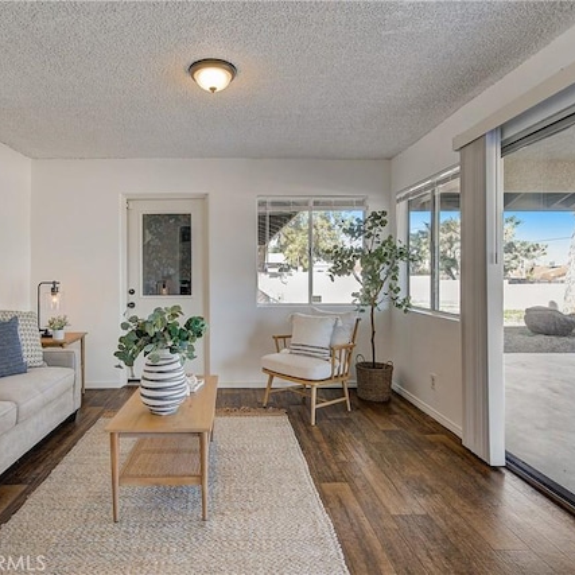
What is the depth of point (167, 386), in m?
2.170
